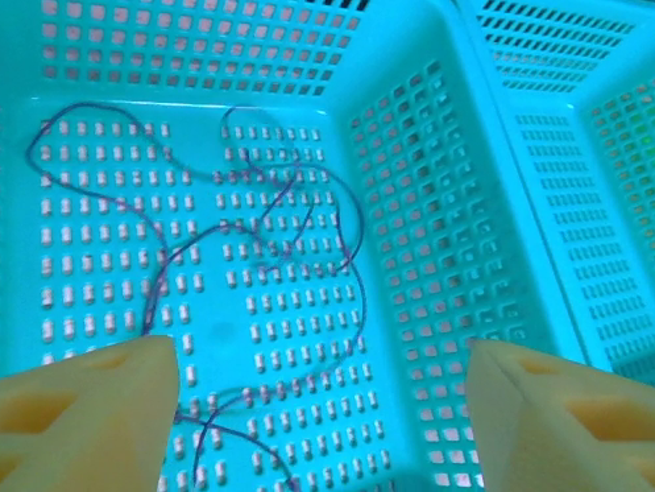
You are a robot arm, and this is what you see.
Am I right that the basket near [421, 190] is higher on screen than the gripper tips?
yep
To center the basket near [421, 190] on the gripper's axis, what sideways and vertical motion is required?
right 5.6 centimeters, down 6.8 centimeters
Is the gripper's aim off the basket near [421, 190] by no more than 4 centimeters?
nope
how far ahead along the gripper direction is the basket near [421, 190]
19.1 centimeters
